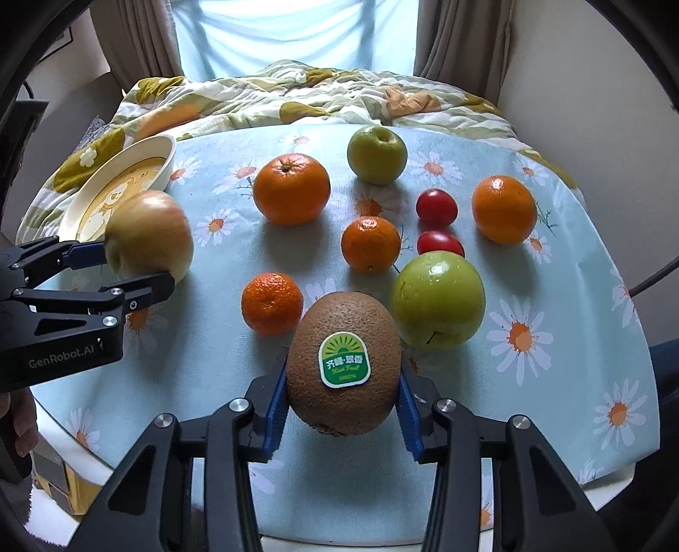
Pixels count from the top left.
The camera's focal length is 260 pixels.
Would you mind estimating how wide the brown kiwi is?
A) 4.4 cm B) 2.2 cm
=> A) 4.4 cm
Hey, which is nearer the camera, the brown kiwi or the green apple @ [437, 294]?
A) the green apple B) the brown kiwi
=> B) the brown kiwi
